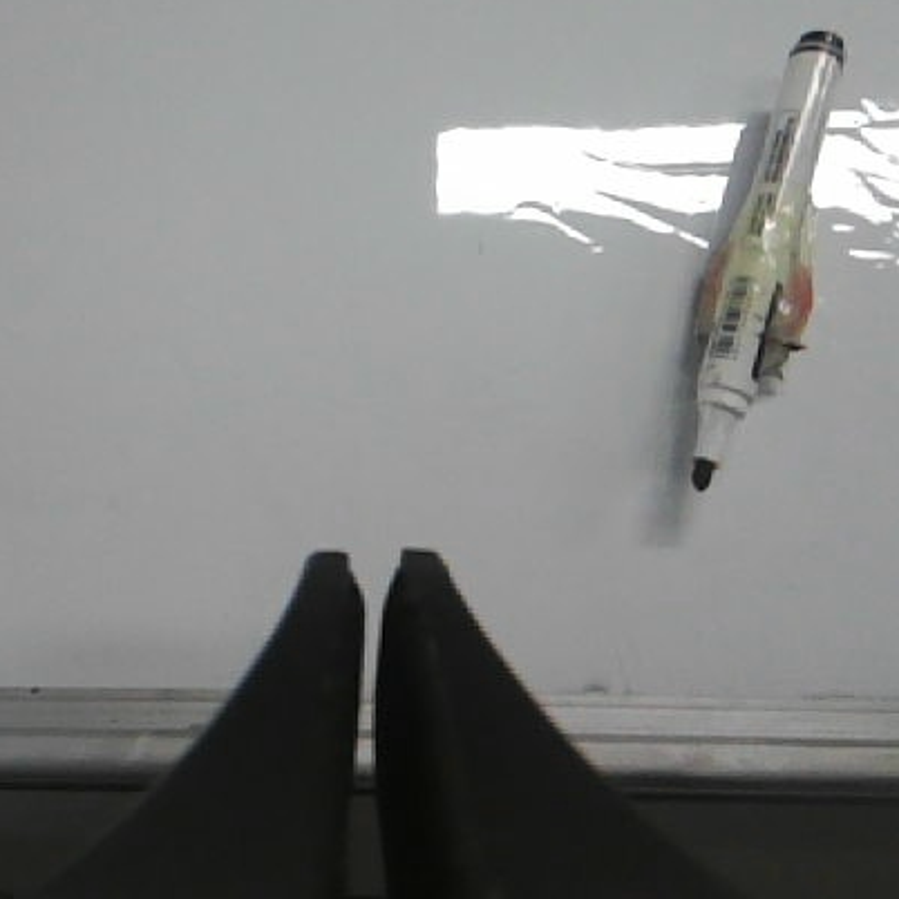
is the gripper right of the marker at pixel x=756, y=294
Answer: No
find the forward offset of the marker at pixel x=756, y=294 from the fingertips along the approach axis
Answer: Looks like 6.9 inches.
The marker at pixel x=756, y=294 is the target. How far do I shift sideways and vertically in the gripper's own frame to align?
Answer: Move 4.1 inches right and 1.0 inches down.
